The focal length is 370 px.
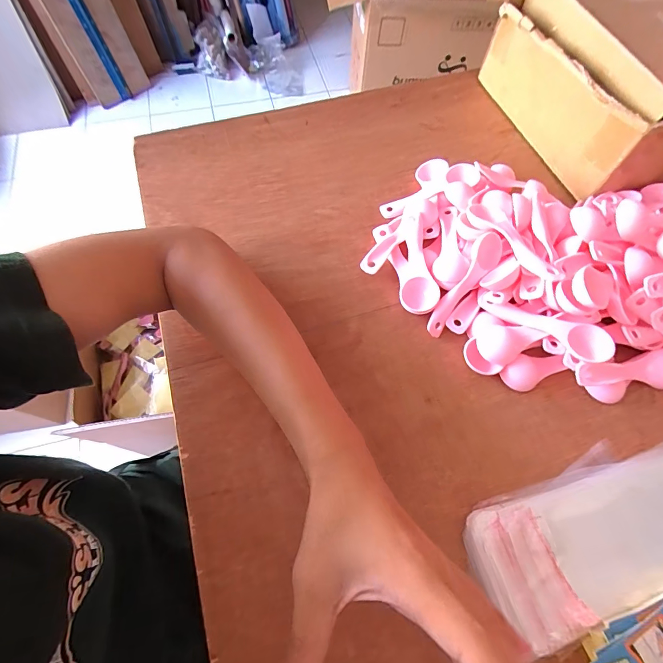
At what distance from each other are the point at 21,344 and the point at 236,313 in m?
0.132

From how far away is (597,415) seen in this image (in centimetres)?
33.4

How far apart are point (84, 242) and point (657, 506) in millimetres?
494

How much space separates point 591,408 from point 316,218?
0.341 meters

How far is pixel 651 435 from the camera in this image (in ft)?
1.074

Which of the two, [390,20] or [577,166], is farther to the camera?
[390,20]

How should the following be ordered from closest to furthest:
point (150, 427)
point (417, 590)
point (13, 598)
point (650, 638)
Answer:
point (417, 590), point (13, 598), point (650, 638), point (150, 427)

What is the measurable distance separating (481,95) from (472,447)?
1.667ft

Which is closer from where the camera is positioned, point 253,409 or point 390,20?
point 253,409

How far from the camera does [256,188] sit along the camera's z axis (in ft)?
1.465

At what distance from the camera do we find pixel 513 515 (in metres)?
0.280

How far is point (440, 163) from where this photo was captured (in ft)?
1.436

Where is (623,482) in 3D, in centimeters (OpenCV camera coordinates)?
(23.6, 12.2, 29.6)

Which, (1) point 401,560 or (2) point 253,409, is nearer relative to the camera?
(1) point 401,560

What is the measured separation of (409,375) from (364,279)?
11.4cm

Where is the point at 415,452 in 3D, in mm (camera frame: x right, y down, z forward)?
(72, 105, 317)

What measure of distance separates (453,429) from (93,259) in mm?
328

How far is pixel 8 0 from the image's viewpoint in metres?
1.820

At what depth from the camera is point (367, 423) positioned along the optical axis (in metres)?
0.330

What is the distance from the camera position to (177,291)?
11.80 inches

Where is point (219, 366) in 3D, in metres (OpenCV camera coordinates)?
(-0.106, 0.033, 0.349)

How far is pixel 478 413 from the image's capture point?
0.332 metres

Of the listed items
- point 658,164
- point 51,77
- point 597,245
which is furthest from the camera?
point 51,77
